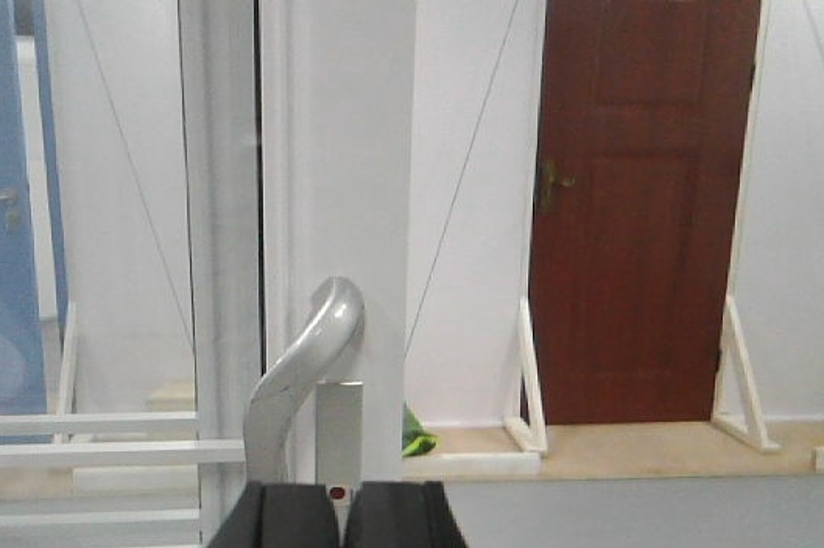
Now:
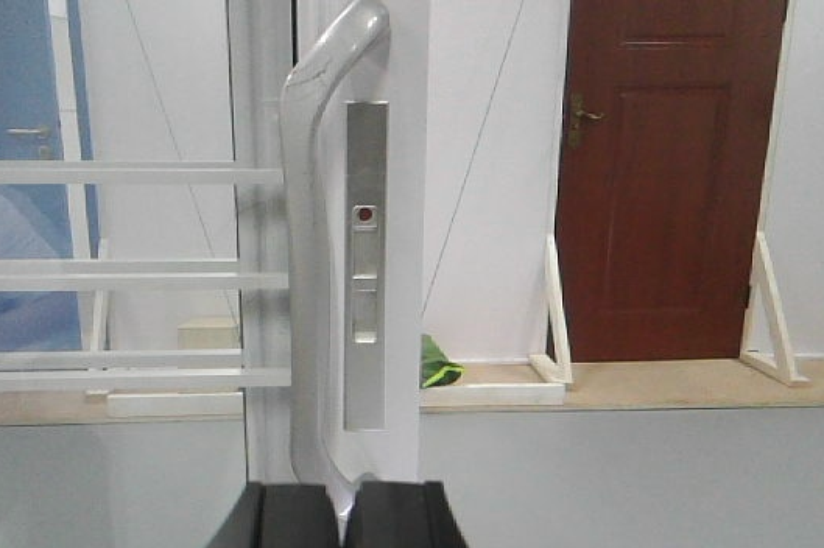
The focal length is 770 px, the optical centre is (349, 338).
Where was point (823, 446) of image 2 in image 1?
[796, 520]
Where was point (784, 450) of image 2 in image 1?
[758, 526]
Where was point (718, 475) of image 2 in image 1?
out of view
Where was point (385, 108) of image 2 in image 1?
[357, 390]
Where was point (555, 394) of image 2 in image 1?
[530, 464]
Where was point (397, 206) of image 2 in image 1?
hidden
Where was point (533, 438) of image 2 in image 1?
[509, 513]
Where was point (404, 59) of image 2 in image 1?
[376, 341]
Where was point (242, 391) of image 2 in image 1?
out of view
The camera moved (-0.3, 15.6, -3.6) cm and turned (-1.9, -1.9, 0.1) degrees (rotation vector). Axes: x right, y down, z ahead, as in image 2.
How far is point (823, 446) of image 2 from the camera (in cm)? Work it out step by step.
Same point in image 1: (796, 520)
Lens distortion: small
With the camera's turn undone = (796, 520) rotated by (1.9, 1.9, -0.1) degrees = (828, 496)
Parallax in y = 496 - 446 = 50 px
Pixels from centre = 496 - 338 = 158 px
Depth = (focal length * move down - pixels from centre * move ahead) / parallax = (770 * 15.6 - 158 * (-3.6)) / 50 = (12012 - (-568.8)) / 50 = 12580.8 / 50 = 251.6 cm
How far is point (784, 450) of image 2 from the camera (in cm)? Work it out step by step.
Same point in image 1: (758, 526)
Lens distortion: small
With the camera's turn undone = (758, 526) rotated by (1.9, 1.9, -0.1) degrees = (788, 502)
Parallax in y = 502 - 450 = 52 px
Pixels from centre = 502 - 338 = 164 px
Depth = (focal length * move down - pixels from centre * move ahead) / parallax = (770 * 15.6 - 164 * (-3.6)) / 52 = (12012 - (-590.4)) / 52 = 12602.4 / 52 = 242.4 cm
